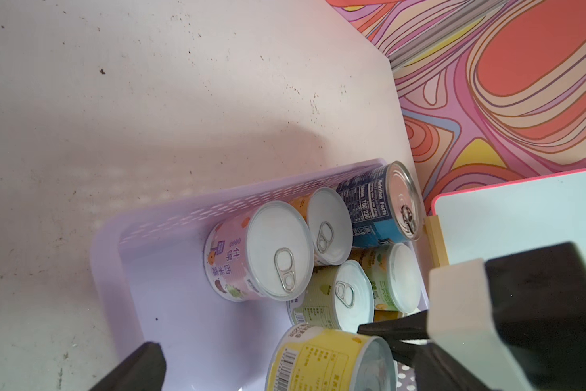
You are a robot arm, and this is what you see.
What's the left-right, up-down, front-back correction to get the jaws on the small can @ 331,377, in cm? Roughly is fine. Count right and down and forward as positive. [3, 8, 4]
how far ahead of the gripper tips is the bigger blue-labelled can @ 381,195 along its axis
Report lengths in cm. Roughly is fine. 18
Which way should I jog the tool to line it up with the bigger blue-labelled can @ 381,195, left or right? right
